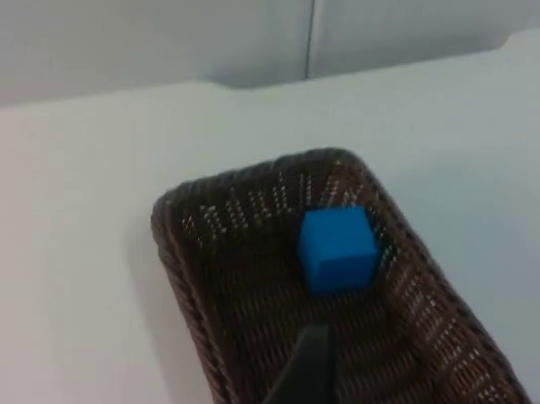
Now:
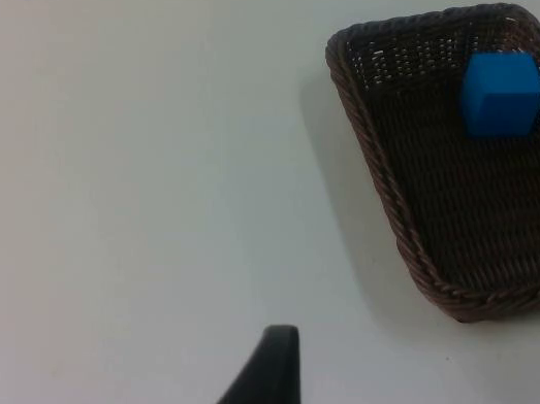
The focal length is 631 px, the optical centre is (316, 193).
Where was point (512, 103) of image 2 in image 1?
[348, 264]
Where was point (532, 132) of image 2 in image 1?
[370, 281]
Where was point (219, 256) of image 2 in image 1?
out of view
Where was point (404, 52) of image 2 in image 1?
[237, 204]
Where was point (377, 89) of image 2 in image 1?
[212, 244]
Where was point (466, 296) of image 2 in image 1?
out of view
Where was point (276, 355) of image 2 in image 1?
on the gripper
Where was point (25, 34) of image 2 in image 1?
out of view
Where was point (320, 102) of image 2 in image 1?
[151, 260]
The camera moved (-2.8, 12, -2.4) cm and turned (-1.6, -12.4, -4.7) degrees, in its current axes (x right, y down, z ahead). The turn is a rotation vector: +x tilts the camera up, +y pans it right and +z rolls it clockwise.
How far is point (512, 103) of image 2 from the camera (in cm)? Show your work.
In image 1: (348, 264)
Lens distortion: small
Corrected for the turn = (348, 264) rotated by (1.6, 12.4, 4.7) degrees = (483, 256)
Shift in y = 256 - 103 = 153 px
Pixels from centre = 256 - 193 = 63 px
Depth = (focal length × move down - pixels from centre × move ahead) / shift = (631 × 12 - 63 × (-2.4)) / 153 = (7572 - (-151.2)) / 153 = 7723.2 / 153 = 50.5 cm
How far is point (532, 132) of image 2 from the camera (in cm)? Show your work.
In image 1: (370, 281)
Lens distortion: small
Corrected for the turn = (370, 281) rotated by (1.6, 12.4, 4.7) degrees = (505, 276)
Shift in y = 276 - 132 = 144 px
Pixels from centre = 276 - 193 = 83 px
Depth = (focal length × move down - pixels from centre × move ahead) / shift = (631 × 12 - 83 × (-2.4)) / 144 = (7572 - (-199.2)) / 144 = 7771.2 / 144 = 54.0 cm
